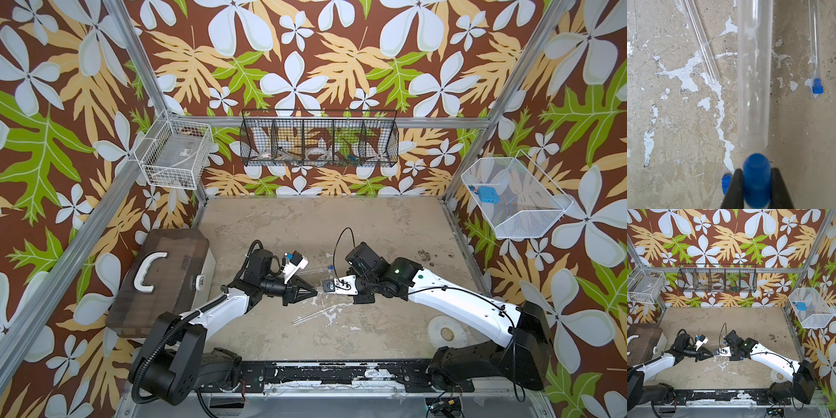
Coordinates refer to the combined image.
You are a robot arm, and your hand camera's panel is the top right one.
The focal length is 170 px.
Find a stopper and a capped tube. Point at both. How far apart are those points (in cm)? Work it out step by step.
Stopper: at (756, 183), depth ≈ 7.9 cm
Capped tube: at (814, 31), depth ≈ 25.5 cm
Gap across the image ≈ 14.6 cm
Depth gap = 25.5 - 7.9 = 17.6 cm
Straight-line distance = √(gap across the image² + depth gap²) = √(14.6² + 17.6²) = 22.9 cm
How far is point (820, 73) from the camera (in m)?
0.268
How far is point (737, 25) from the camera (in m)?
0.217
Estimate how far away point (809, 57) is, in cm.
25.7
